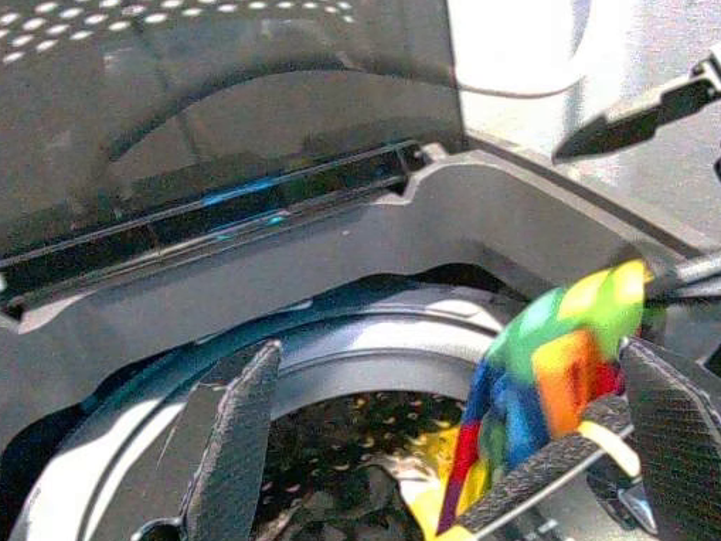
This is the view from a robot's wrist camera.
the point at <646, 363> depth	9.6 cm.
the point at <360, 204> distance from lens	42.6 cm.
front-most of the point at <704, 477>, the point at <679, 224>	The point at <704, 477>.
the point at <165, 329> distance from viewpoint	40.1 cm.
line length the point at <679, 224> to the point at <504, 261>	14.8 cm.
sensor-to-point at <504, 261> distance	48.1 cm.
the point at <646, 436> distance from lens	9.6 cm.
